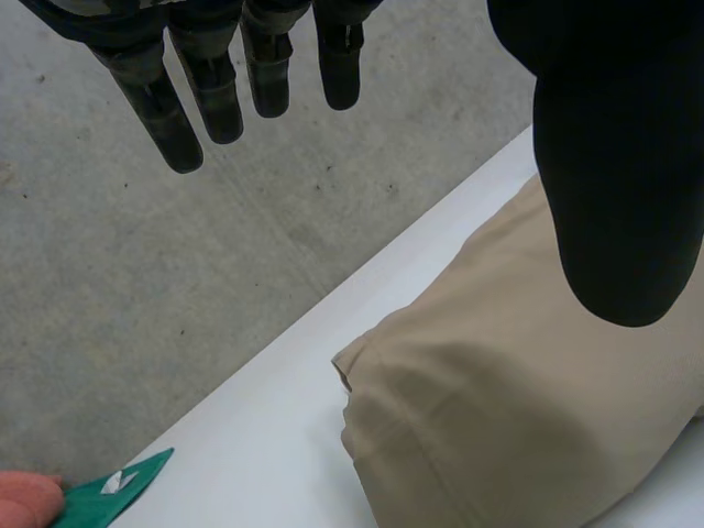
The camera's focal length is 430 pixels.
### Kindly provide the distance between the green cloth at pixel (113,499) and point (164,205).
About 38.7 centimeters

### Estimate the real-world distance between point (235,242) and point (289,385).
About 27.9 centimeters

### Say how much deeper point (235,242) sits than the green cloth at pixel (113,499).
About 18.1 centimeters

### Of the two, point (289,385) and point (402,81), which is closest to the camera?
Point (289,385)

